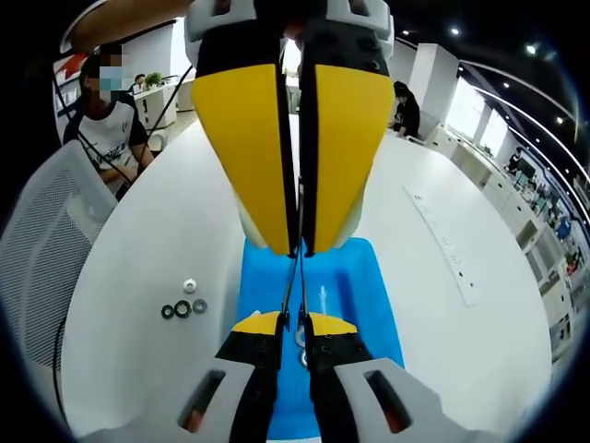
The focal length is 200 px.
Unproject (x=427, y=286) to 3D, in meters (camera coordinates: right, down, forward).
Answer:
(0.179, 0.084, 0.217)

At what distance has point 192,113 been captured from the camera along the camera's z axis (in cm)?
288.9

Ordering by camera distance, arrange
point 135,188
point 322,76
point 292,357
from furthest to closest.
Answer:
point 135,188
point 292,357
point 322,76

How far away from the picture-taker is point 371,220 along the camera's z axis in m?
0.29

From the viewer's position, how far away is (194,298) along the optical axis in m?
0.17

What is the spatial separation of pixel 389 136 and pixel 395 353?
82.5 centimetres

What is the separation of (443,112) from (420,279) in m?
4.45

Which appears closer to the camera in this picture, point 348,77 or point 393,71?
point 348,77

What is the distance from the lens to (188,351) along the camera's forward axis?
13.0 cm

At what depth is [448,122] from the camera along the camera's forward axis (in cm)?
274.8

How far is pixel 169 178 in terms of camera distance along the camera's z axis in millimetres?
294

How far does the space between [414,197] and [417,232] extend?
0.12 meters

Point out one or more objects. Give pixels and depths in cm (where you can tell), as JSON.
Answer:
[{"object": "table", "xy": [130, 268]}, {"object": "container", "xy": [364, 291], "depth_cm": 17.4}, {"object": "tweezers", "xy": [291, 281]}]

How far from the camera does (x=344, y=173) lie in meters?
0.04

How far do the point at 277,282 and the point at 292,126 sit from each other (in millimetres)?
502

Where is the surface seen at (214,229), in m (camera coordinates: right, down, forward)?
(-0.106, 0.005, 0.234)

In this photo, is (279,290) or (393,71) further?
(393,71)

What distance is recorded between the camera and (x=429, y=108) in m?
2.67
